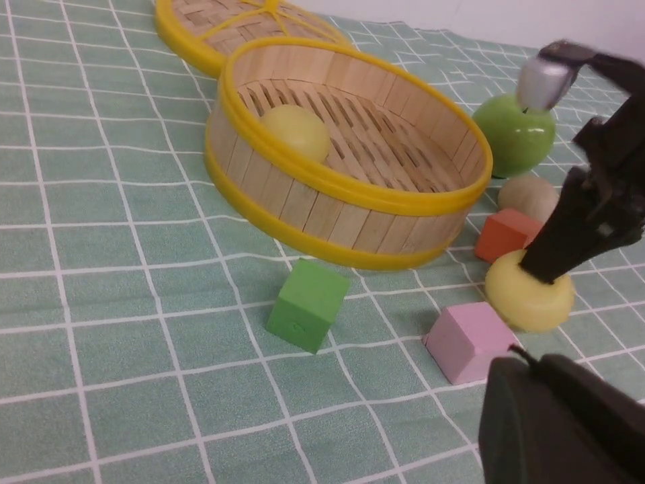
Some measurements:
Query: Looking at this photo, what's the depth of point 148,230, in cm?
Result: ~37.7 centimeters
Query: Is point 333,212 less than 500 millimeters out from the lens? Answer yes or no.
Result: Yes
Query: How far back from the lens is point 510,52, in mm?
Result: ~974 millimeters
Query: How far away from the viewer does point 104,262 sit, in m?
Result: ~0.344 meters
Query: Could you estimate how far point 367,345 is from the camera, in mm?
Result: ~371 millimeters
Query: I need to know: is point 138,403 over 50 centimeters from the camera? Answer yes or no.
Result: No
